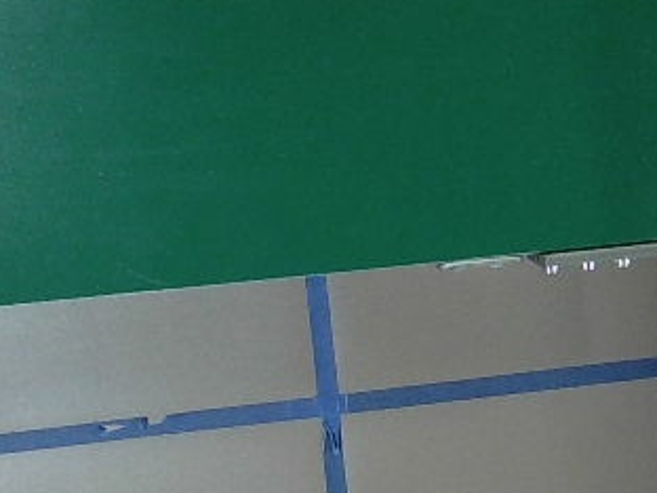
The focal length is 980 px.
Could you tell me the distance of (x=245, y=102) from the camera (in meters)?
0.38

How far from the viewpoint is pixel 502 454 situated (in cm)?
47.0

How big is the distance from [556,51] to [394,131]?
0.07 m

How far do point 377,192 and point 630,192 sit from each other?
9.7cm

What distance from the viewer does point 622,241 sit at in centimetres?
38.5

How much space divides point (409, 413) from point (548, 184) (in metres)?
0.14

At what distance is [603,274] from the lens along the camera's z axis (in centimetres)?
46.0

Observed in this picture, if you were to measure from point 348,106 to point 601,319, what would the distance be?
0.17 meters

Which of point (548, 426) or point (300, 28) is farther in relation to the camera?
point (548, 426)

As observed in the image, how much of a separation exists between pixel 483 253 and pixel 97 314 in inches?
7.29

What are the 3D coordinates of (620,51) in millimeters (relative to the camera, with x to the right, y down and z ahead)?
(109, -73, 379)

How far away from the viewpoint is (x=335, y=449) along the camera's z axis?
1.533 feet

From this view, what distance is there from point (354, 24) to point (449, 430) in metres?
0.20

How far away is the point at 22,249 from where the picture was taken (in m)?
0.38

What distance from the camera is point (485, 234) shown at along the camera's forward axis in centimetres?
38.3

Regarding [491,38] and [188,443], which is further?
[188,443]

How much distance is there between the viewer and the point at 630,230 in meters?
0.39

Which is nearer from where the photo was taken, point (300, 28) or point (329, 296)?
point (300, 28)

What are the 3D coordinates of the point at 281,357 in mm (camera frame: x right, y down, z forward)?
(-22, 52, 461)

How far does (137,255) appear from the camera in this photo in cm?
38.1

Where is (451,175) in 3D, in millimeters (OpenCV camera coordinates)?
(47, -27, 382)
